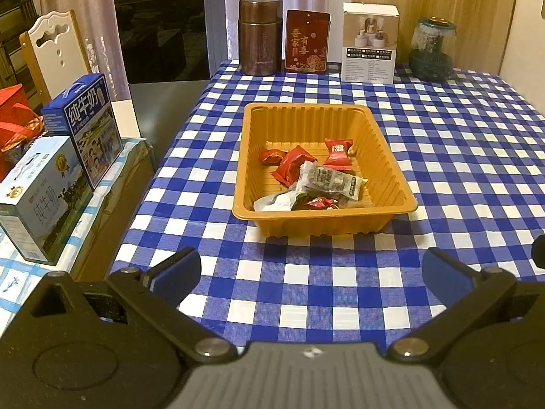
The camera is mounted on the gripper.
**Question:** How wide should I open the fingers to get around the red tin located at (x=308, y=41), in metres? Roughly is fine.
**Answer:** ~0.11 metres

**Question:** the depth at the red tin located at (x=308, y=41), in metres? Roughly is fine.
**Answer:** ~0.80 metres

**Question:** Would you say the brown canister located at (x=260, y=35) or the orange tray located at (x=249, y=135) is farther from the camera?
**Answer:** the brown canister

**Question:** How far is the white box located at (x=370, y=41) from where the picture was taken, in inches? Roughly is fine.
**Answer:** ~30 inches

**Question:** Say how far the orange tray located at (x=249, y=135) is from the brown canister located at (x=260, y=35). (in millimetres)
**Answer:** ~401 millimetres

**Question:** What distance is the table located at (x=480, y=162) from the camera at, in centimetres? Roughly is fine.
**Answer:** ~57 centimetres

